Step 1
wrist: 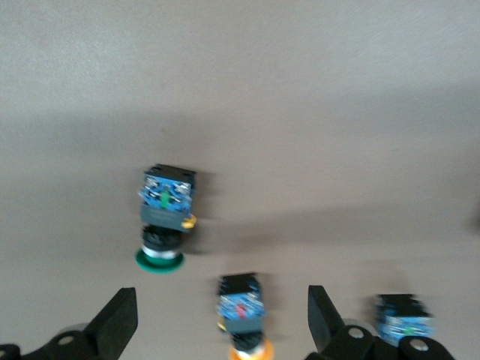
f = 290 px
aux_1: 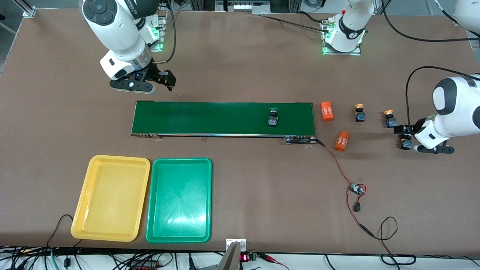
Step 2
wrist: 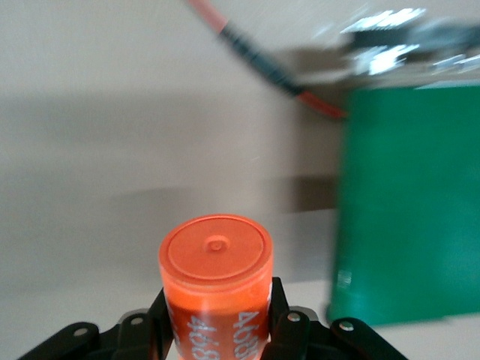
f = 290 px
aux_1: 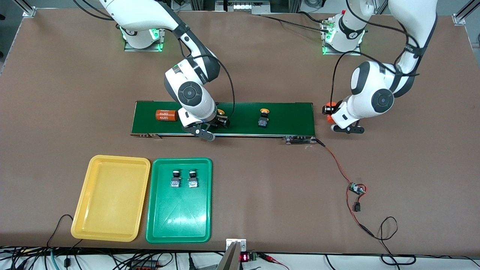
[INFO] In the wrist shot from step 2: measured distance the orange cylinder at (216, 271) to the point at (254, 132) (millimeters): 114
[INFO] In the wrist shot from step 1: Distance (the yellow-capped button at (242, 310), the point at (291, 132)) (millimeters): 148
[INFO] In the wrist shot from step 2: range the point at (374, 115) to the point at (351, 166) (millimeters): 27
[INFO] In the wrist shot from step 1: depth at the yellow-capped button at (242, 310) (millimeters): 237
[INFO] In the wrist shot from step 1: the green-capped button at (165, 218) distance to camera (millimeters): 210
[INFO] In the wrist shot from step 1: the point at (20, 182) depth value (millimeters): 236
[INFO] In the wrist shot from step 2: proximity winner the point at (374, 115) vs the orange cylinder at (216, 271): orange cylinder at (216, 271)
